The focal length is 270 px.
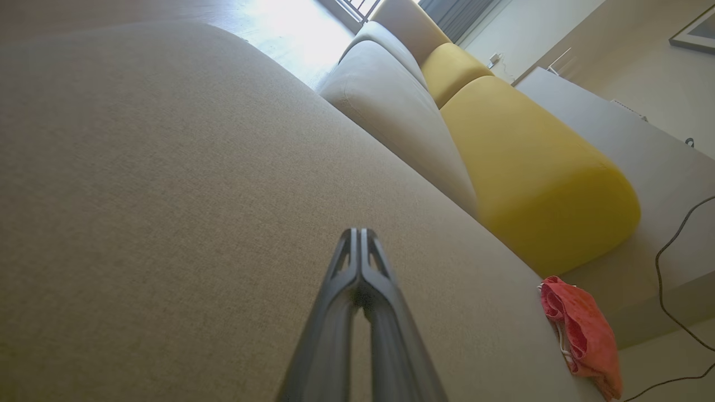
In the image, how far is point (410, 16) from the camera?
2.43 m

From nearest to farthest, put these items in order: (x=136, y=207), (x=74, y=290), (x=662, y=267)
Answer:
(x=74, y=290), (x=136, y=207), (x=662, y=267)

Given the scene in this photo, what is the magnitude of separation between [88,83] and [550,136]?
1068 millimetres

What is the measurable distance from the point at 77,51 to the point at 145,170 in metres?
0.14

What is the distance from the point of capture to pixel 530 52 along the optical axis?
5.828 ft

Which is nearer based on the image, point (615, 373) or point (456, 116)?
point (615, 373)

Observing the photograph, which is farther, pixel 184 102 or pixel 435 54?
pixel 435 54

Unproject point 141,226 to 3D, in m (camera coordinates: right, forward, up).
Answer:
(-0.129, 0.158, -0.009)

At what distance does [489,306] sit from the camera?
1.181 feet

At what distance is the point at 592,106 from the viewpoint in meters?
1.16

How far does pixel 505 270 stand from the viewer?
478mm

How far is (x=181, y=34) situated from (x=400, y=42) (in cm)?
239.1

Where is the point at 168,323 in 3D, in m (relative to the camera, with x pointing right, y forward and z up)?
(-0.102, 0.144, -0.060)

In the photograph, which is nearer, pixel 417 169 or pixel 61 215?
pixel 61 215

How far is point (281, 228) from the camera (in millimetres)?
219

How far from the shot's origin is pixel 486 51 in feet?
7.65

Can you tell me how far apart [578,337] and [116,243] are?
61.5 cm

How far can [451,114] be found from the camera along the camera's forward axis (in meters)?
1.49

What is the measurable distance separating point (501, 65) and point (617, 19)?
676 millimetres

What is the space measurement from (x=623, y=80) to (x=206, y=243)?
2.08 meters

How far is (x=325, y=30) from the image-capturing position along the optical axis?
7.866 ft

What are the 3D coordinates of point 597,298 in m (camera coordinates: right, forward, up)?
(0.685, 0.751, -0.247)

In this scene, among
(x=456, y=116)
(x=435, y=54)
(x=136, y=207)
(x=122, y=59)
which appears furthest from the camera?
(x=435, y=54)
